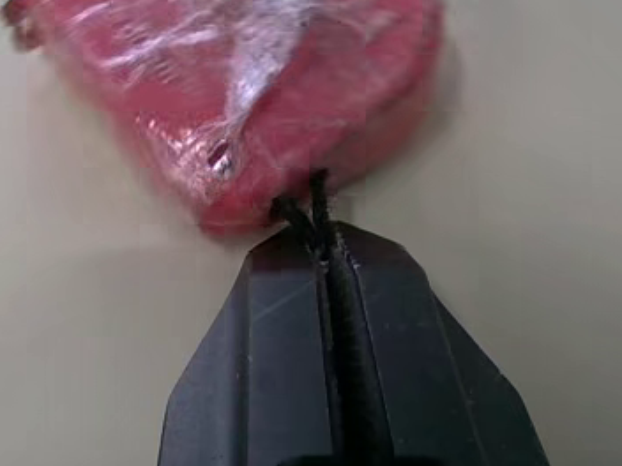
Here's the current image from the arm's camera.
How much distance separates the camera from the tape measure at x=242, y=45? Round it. It's roughly 4 inches from the lens.
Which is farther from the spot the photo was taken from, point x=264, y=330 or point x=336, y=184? Point x=336, y=184 is deeper.
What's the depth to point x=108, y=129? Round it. I'd estimate 4 inches.
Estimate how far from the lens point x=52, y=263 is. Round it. About 4 inches.
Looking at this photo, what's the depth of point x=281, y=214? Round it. Its depth is about 4 inches.
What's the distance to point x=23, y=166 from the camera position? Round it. 4 inches from the camera.
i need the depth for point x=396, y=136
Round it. Depth: 4 inches.
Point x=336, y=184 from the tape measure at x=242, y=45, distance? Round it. Roughly 1 inch in a straight line.
